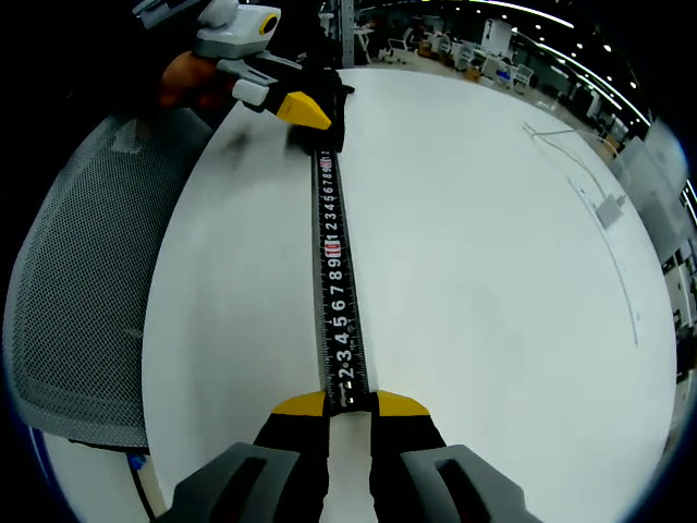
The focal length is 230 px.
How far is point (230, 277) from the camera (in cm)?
14.9
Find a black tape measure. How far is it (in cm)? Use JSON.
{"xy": [346, 389], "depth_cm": 10.5}
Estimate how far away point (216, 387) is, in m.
0.12
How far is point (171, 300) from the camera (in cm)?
14.1
